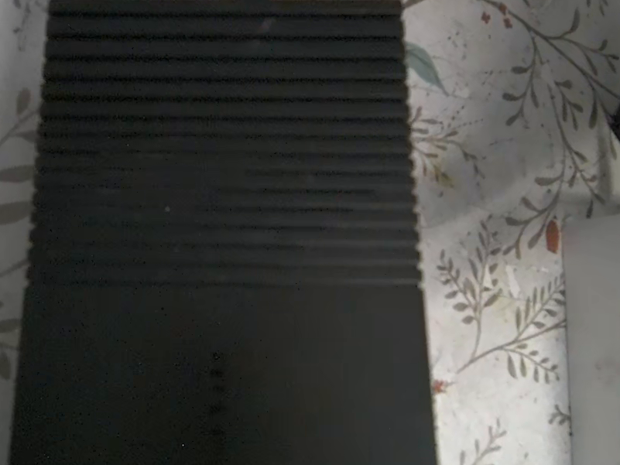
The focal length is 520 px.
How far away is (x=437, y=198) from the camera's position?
0.173 m

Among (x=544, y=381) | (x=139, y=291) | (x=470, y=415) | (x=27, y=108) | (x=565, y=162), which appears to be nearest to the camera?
(x=139, y=291)

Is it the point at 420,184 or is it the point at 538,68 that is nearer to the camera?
the point at 420,184

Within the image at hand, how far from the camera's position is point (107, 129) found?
87 millimetres

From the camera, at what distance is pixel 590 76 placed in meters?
0.225

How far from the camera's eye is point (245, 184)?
0.088 m

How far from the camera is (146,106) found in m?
0.089

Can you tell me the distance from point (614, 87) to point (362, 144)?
0.179 m

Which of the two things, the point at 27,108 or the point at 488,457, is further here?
the point at 488,457

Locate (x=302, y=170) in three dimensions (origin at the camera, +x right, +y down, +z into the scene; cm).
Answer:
(-0.2, -1.0, 9.1)

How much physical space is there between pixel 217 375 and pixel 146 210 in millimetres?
28

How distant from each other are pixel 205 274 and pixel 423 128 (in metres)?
0.110

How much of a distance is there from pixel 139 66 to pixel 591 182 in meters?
0.183

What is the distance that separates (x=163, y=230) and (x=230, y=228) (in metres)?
0.011

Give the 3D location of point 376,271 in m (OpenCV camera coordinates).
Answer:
(0.010, 0.006, 0.088)

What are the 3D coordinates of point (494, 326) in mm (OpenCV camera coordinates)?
(57, 29, 179)

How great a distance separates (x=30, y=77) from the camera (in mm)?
109

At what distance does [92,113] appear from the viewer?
0.087m

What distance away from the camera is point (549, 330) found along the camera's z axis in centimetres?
19.3

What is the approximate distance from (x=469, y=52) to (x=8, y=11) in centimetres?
14.3

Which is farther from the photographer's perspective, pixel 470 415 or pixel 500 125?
pixel 500 125

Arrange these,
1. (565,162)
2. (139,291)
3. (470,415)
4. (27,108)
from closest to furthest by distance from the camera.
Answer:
(139,291)
(27,108)
(470,415)
(565,162)

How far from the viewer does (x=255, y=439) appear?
7.7 centimetres
